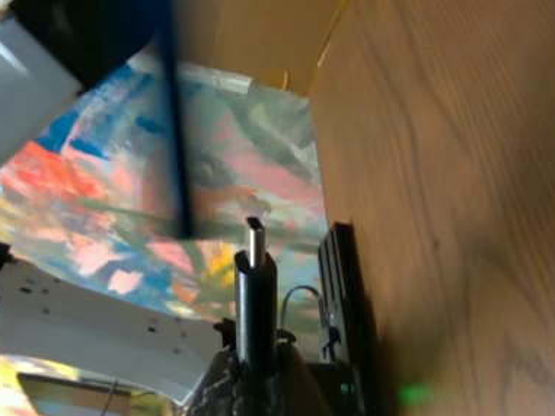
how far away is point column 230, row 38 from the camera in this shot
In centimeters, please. 79.0 centimeters.
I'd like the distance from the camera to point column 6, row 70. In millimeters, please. 230 millimeters.
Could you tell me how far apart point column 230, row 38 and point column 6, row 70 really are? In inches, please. 23.7 inches.
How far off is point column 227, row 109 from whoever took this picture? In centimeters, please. 91.8 centimeters.
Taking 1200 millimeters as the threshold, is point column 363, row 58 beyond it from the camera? No.
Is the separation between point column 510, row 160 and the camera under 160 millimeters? No.
